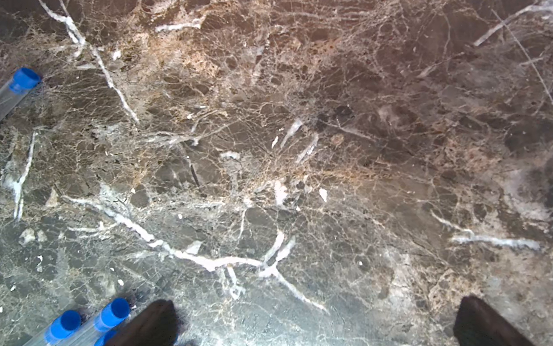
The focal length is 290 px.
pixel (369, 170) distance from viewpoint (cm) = 19.2
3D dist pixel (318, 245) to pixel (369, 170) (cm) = 5.8
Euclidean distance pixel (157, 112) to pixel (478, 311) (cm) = 24.0
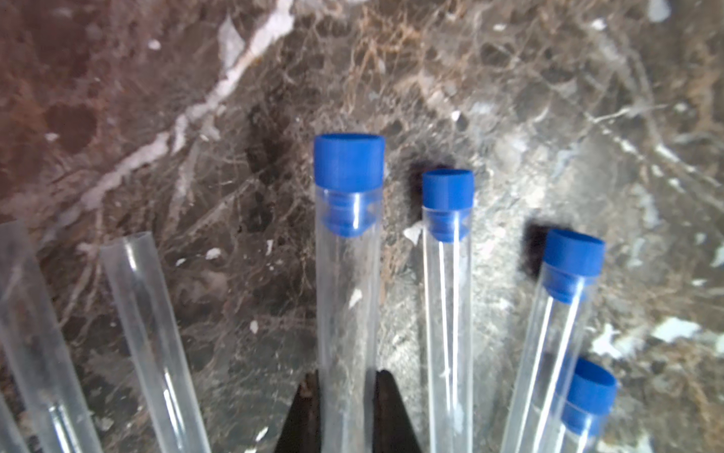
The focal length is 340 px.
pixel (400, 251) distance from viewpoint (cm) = 12.1
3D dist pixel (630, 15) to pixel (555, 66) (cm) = 2.6
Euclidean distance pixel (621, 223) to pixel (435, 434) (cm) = 9.8
